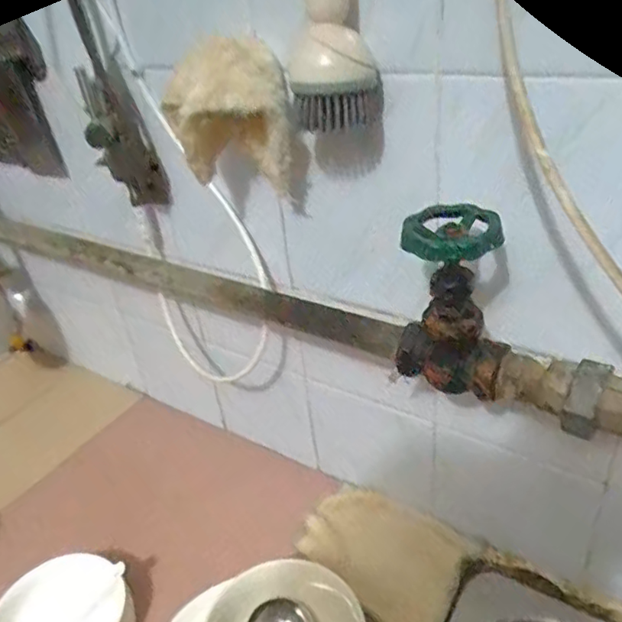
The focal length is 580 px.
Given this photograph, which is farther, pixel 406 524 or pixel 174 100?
pixel 406 524

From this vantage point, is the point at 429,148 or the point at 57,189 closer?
the point at 429,148

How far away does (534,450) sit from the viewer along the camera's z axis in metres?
0.493

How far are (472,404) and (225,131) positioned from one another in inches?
12.06

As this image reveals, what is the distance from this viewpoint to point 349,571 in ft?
1.931

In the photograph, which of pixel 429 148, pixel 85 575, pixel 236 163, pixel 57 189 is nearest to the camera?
pixel 429 148

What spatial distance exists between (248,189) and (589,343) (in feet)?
1.002

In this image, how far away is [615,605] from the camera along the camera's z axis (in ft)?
1.707

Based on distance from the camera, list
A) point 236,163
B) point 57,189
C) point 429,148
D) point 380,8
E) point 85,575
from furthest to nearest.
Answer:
point 57,189
point 85,575
point 236,163
point 429,148
point 380,8

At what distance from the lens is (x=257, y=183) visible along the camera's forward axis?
50.7 cm

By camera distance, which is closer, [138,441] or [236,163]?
[236,163]

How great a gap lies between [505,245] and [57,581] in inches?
20.38

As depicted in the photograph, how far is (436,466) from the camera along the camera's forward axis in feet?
1.917

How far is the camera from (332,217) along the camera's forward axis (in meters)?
0.484

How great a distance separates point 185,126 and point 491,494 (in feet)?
1.424

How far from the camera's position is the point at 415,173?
428mm

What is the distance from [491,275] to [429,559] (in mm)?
313

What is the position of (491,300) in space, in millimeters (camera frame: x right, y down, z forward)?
(135, -8, 432)

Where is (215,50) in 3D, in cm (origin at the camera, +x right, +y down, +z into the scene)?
(-6.6, -18.0, 39.9)

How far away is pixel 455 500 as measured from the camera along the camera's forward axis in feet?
1.958

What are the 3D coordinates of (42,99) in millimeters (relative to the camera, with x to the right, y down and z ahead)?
(-289, -227, 623)

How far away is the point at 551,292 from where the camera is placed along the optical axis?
1.347 feet

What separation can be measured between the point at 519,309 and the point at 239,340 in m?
0.323
